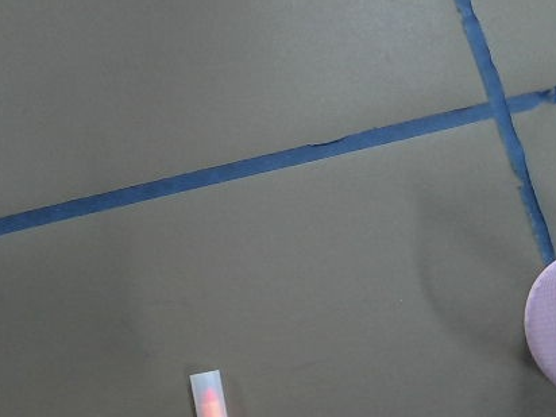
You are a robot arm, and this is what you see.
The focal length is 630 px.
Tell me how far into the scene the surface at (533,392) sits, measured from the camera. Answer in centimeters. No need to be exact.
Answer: 33 cm
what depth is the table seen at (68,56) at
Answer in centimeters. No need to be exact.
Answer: 37 cm
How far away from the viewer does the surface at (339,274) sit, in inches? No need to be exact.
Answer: 14 in
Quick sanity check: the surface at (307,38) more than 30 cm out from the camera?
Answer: yes
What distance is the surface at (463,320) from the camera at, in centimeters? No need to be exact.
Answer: 34 cm
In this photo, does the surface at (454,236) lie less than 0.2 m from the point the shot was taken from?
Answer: no
